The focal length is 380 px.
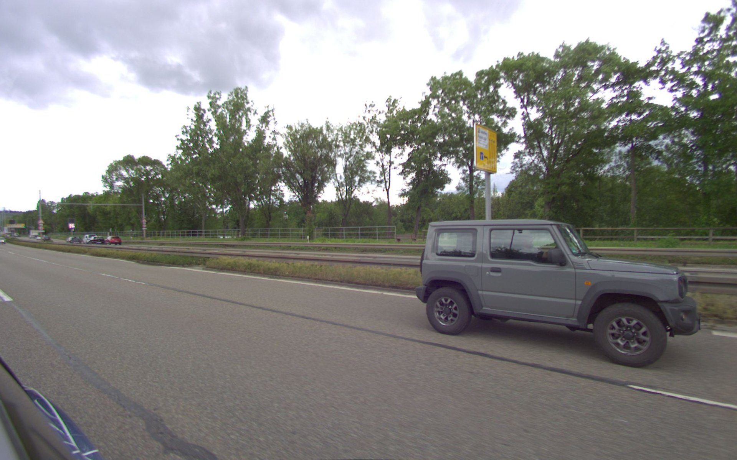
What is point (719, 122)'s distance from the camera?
20.7 m

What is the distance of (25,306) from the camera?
8.42m

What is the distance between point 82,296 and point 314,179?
26.9m

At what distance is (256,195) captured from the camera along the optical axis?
4263 cm

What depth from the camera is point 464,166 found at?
1119 inches

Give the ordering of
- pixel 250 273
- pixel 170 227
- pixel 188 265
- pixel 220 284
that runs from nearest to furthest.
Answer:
pixel 220 284, pixel 250 273, pixel 188 265, pixel 170 227

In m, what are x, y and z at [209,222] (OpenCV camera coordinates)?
(-31.89, -1.24, 79.42)

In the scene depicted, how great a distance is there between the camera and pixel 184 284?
40.0 feet

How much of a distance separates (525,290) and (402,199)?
29508 millimetres

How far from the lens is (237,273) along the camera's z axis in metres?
15.6

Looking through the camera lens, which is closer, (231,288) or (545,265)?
(545,265)

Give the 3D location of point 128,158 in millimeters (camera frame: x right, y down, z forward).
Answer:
(-39911, -11558, 65228)

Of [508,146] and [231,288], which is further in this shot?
[508,146]

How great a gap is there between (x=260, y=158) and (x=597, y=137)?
96.9 feet

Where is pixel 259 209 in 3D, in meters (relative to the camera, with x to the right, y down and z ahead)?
(-13.62, -2.41, 50.50)

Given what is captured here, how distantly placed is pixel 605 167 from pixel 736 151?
1015 cm

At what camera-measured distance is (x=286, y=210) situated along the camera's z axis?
5517 cm

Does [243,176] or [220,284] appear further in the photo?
[243,176]

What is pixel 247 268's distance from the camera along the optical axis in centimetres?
1524

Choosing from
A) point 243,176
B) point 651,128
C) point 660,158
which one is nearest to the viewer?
point 651,128

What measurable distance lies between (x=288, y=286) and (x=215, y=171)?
29.8m

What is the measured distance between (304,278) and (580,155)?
82.1 feet

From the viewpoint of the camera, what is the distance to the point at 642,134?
22669mm
